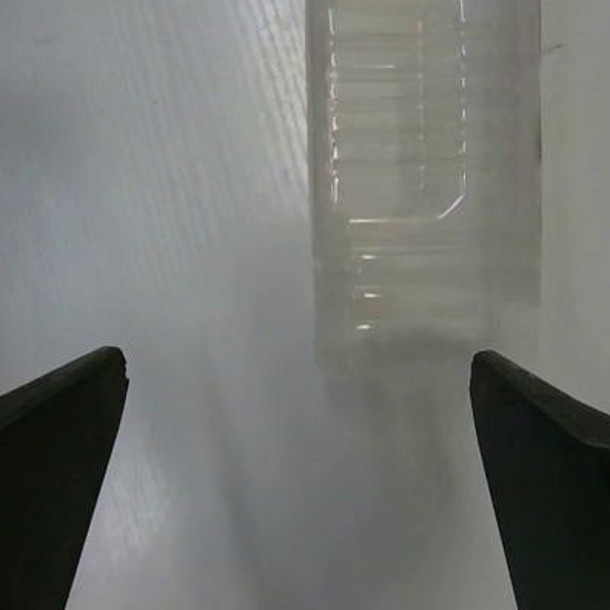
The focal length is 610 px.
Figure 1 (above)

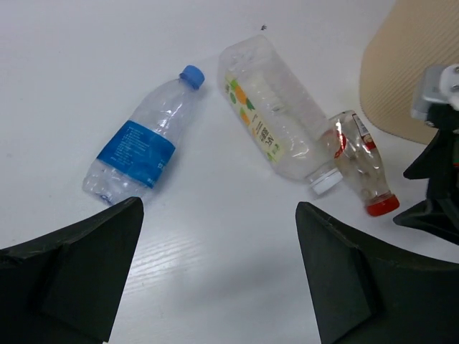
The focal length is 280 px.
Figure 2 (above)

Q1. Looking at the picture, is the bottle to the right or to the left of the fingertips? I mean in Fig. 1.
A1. right

